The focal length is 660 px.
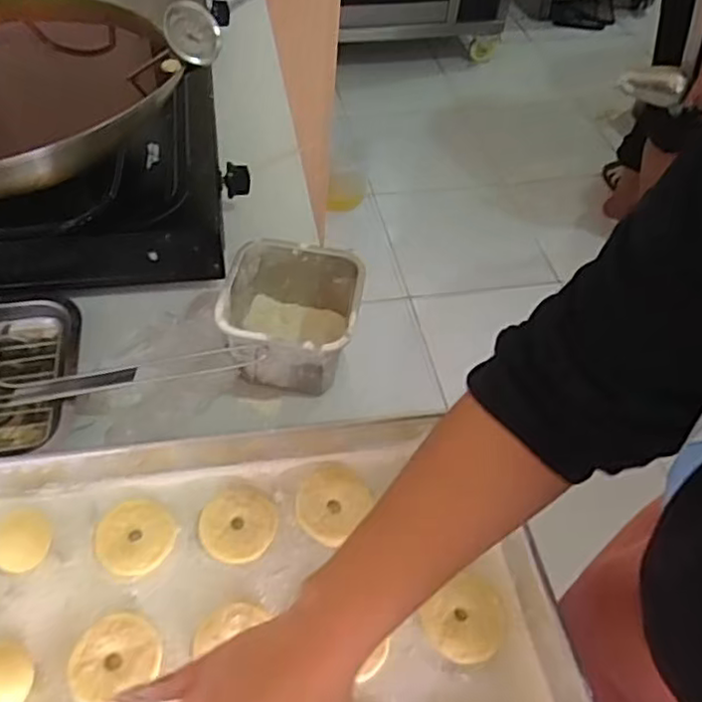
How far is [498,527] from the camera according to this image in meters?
0.403

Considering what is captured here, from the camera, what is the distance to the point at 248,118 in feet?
4.217

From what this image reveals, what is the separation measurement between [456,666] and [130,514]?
26.4 cm

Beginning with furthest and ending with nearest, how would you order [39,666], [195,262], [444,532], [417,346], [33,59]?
[417,346] → [33,59] → [195,262] → [39,666] → [444,532]

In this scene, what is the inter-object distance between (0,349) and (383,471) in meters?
0.373

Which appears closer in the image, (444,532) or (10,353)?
(444,532)

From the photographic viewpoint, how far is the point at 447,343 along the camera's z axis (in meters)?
1.592

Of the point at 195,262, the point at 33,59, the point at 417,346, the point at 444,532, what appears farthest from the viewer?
the point at 417,346

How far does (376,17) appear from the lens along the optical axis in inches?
76.23

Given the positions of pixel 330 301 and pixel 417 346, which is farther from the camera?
pixel 417 346

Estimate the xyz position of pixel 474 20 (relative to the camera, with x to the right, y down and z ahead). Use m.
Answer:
(0.382, -1.030, 2.011)

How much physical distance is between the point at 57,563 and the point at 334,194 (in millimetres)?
1361

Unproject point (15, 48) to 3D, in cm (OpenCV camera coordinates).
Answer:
(-41.0, -37.0, 74.6)

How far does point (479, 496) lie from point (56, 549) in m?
0.338

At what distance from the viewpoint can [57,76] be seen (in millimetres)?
798

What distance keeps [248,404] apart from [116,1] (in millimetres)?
454

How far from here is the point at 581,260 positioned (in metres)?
1.737

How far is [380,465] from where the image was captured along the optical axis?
567mm

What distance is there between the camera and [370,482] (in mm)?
558

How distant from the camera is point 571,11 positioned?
222.9 centimetres

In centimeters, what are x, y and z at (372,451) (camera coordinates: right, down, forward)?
(1.6, 8.3, 56.8)

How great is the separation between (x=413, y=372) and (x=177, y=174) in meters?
1.012

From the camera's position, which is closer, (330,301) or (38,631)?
(38,631)
